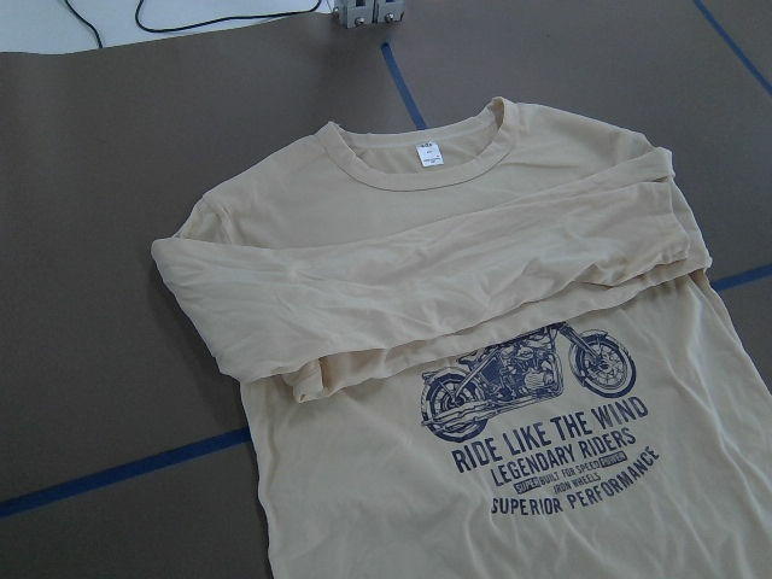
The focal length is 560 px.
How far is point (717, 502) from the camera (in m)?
0.391
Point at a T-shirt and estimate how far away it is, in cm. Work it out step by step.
Pixel: (467, 322)
Endpoints: (203, 338), (737, 338)
Size in pixels = 737 - 203 = 534 px
Actual size ~ 41.7 cm
Distance = focal length * actual size / size in pixels = 560 * 41.7 / 534 = 43.7 cm
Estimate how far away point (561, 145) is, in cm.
53.5
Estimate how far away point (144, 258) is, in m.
0.438
